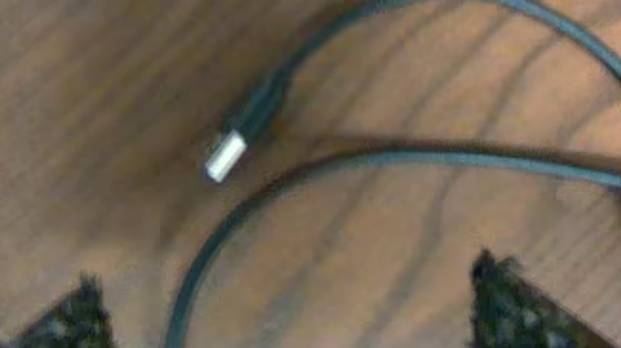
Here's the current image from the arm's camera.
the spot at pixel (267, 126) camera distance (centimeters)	17.8
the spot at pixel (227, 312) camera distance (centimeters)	17.1
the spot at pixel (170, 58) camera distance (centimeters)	17.7
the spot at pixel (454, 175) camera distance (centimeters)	18.2
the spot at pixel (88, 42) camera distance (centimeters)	17.5
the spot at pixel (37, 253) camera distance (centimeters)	16.7
